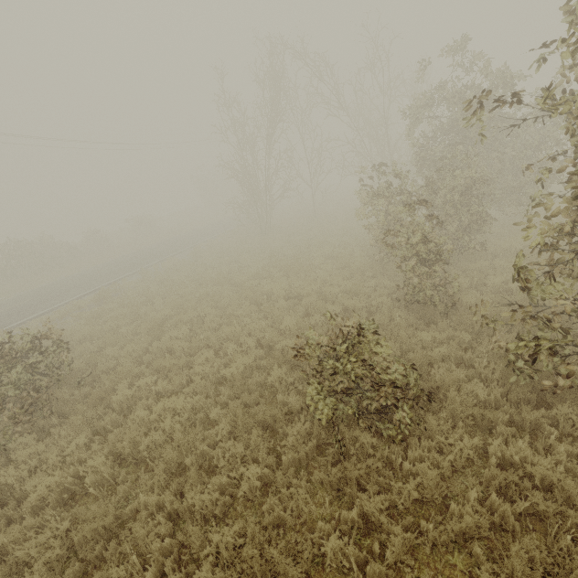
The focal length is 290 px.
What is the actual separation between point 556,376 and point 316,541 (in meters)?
4.67

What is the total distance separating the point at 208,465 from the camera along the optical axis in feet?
18.1

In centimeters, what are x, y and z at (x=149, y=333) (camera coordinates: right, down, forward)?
(-515, 163, 1077)

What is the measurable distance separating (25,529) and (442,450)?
7.07 m

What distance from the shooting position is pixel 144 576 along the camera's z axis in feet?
13.2

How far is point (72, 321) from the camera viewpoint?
544 inches

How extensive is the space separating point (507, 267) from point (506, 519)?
29.9ft

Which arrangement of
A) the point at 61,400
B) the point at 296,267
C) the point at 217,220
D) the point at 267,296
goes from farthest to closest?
the point at 217,220, the point at 296,267, the point at 267,296, the point at 61,400

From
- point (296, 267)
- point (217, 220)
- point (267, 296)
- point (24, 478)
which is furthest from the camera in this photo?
point (217, 220)

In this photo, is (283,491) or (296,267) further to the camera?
(296,267)

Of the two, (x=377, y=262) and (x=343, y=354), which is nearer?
(x=343, y=354)

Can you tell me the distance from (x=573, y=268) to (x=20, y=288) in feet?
99.7

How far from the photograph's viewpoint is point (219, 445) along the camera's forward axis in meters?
5.69

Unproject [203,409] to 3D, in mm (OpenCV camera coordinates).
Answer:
(-2006, 2812, 6832)

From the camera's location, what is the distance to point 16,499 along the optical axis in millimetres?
5472

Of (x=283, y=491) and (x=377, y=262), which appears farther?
(x=377, y=262)

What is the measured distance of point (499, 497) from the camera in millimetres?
4171

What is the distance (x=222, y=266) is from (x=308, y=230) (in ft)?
23.4

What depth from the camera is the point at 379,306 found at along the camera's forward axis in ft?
30.2

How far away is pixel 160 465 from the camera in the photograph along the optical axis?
5.08 m

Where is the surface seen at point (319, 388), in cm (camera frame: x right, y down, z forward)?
(49, 159, 468)

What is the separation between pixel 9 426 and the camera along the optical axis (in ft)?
23.2

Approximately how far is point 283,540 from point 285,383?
129 inches
